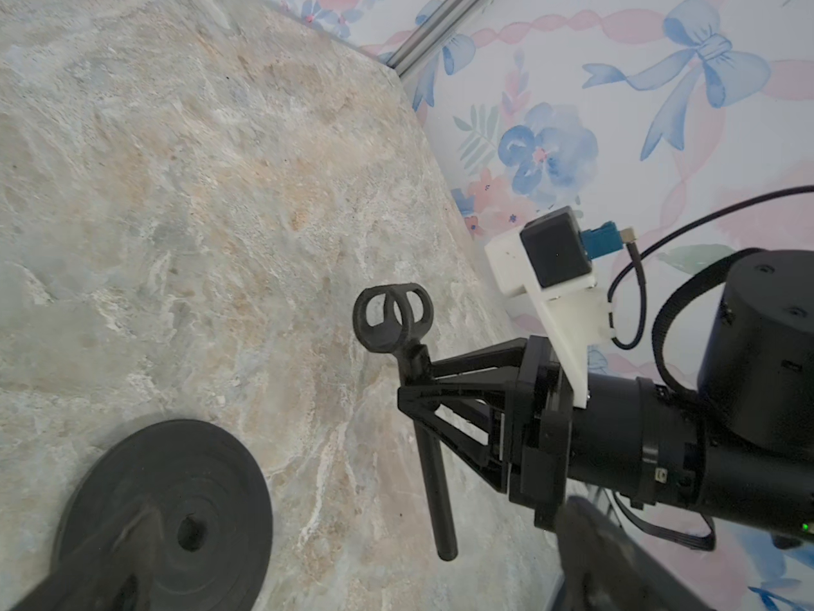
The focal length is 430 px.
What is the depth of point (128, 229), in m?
0.285
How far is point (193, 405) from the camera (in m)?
0.269
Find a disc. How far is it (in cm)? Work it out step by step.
Position in the image: (180, 463)
Opposite edges: (98, 460), (254, 600)
Apparent size = √((254 - 98)² + (600 - 460)²) = 210 px
True size ≈ 11.4 cm
Distance from the camera = focal length · true size / apparent size = 430 · 11.4 / 210 = 23.3 cm
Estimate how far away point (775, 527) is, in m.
0.196
